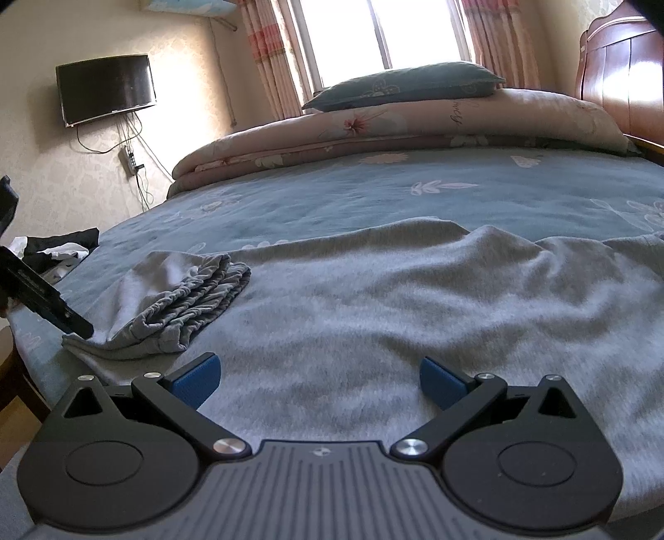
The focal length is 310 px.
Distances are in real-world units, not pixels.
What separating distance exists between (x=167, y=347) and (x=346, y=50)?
276.9cm

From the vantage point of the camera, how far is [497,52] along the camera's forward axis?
141.9 centimetres

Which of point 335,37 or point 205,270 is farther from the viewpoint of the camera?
point 335,37

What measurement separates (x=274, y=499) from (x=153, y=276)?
36.9 cm

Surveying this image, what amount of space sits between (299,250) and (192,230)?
0.330m

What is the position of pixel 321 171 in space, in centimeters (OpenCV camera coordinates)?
(0.1, -28.9, 75.7)

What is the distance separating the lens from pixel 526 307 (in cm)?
16.1

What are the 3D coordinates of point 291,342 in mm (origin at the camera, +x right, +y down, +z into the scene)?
(-19, 37, 193)

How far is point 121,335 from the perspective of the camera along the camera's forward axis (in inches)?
8.54

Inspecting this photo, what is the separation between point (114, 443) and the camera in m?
0.046

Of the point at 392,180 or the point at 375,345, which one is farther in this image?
the point at 392,180

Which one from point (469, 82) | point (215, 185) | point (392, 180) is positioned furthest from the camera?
point (215, 185)

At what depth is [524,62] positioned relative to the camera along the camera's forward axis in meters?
1.333

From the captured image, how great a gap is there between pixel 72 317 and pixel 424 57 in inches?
105.65

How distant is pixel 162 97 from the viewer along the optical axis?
5.615ft

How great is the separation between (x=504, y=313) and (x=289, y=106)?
267.4 cm

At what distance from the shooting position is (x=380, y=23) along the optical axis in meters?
1.814

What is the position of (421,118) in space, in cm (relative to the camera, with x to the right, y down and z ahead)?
(29.4, -48.8, 78.2)

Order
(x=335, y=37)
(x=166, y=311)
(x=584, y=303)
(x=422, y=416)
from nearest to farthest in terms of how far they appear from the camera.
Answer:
(x=422, y=416) < (x=584, y=303) < (x=166, y=311) < (x=335, y=37)

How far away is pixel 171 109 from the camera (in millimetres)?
1808

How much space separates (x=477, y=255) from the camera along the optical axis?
21.1cm

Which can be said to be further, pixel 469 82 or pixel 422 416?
pixel 469 82

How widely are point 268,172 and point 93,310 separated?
825 mm
